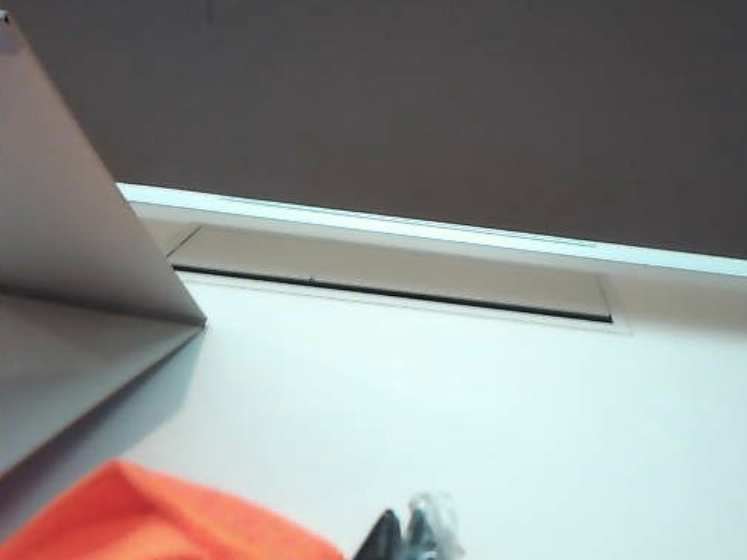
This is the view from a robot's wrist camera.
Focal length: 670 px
Is the cloth at 153,546 less than 80 mm from where the fingers end? -> Nope
